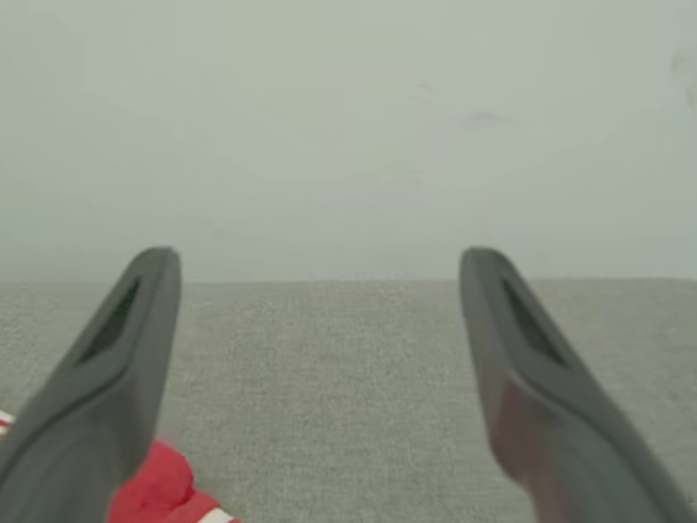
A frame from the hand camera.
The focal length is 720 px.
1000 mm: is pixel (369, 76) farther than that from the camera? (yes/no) No
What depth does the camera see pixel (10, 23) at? About 546 mm
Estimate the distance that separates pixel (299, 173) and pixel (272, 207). About 40 mm
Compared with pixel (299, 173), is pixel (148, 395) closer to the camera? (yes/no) Yes
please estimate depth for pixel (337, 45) About 563 mm
